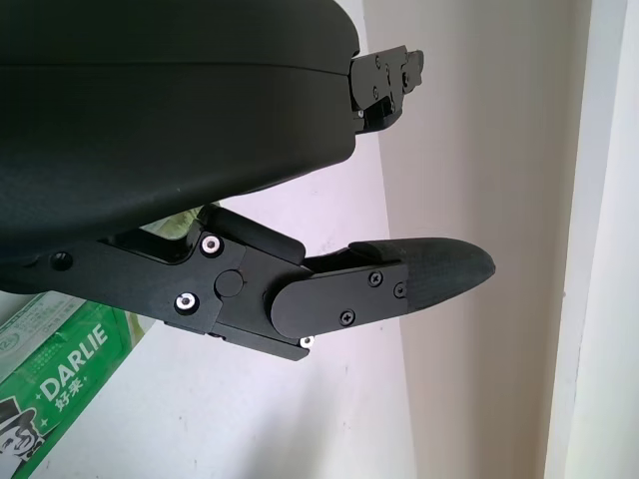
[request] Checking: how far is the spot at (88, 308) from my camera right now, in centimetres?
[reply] It's roughly 12.5cm from the lens.
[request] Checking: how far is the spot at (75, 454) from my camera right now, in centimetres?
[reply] It's roughly 13.3cm from the lens.
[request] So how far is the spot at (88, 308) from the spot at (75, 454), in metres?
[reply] They're about 0.053m apart.
